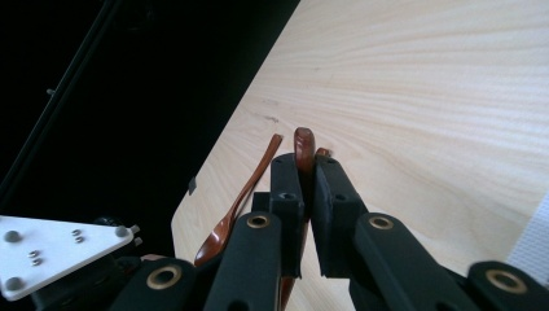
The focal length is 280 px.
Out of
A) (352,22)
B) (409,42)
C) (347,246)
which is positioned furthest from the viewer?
(352,22)

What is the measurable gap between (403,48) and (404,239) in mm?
232

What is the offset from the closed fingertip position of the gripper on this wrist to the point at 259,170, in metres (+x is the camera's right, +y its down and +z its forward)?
(-0.026, 0.012, 0.231)

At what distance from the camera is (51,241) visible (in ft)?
0.546

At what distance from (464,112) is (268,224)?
165 mm

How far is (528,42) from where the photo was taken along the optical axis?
162mm

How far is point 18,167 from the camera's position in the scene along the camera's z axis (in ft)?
3.058

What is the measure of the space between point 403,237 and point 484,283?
16mm

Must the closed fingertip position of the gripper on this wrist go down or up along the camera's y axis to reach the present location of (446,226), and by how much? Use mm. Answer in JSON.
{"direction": "down", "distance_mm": 32}

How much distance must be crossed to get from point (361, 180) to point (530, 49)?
4.89 inches

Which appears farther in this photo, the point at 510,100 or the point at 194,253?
the point at 194,253

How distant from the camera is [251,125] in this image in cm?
44.9

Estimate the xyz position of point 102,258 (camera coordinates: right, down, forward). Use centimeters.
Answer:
(-11.1, 6.7, 18.1)

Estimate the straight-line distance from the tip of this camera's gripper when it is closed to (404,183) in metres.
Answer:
0.105

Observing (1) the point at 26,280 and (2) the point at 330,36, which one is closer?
(1) the point at 26,280

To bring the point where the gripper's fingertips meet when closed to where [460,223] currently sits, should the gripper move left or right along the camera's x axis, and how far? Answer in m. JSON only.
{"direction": "right", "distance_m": 0.089}

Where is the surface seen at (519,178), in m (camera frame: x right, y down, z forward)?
(0.119, 0.011, 0.135)

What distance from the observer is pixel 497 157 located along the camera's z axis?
0.146 metres

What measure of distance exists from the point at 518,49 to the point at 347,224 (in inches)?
6.82

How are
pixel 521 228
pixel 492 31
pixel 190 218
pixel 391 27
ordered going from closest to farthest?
pixel 521 228 < pixel 492 31 < pixel 391 27 < pixel 190 218

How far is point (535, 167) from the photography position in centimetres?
13.2

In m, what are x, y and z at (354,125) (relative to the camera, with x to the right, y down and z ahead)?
(0.071, -0.027, 0.250)

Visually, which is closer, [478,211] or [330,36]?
[478,211]

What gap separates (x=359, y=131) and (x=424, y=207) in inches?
3.68

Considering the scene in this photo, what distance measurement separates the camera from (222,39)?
1.064 metres

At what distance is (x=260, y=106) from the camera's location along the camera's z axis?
1.491 feet

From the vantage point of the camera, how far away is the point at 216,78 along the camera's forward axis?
3.603 ft
